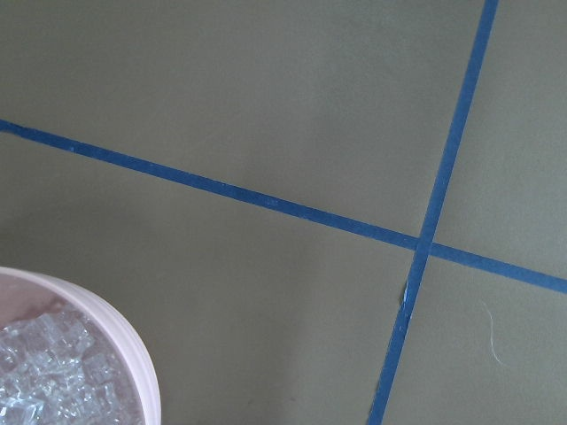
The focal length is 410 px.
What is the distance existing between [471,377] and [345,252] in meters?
0.132

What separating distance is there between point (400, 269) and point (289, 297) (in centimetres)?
8.8

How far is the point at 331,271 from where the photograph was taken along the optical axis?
31.6cm

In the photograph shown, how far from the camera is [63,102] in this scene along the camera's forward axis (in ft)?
1.100

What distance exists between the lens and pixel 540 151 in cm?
31.1

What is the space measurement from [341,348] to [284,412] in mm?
65

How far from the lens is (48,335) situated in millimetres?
284

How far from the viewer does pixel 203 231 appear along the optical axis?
32.3cm

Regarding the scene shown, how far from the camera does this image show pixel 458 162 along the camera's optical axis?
31.4 centimetres

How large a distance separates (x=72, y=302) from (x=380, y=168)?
0.228 metres

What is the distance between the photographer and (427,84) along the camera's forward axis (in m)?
0.318

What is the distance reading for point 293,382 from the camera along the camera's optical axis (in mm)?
313

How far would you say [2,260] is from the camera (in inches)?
13.04

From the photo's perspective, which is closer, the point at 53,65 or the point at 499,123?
the point at 499,123

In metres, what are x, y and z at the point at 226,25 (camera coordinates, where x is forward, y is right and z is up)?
(0.331, -0.047, 0.150)

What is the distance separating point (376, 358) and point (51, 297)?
0.812ft

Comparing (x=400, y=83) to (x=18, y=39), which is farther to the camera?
(x=18, y=39)

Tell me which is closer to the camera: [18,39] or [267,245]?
[267,245]

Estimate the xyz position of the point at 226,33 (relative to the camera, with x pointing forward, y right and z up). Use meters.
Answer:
(0.330, -0.047, 0.144)

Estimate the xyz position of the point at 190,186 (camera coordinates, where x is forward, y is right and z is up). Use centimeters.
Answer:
(32.6, -7.4, 2.0)

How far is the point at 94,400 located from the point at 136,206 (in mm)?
142
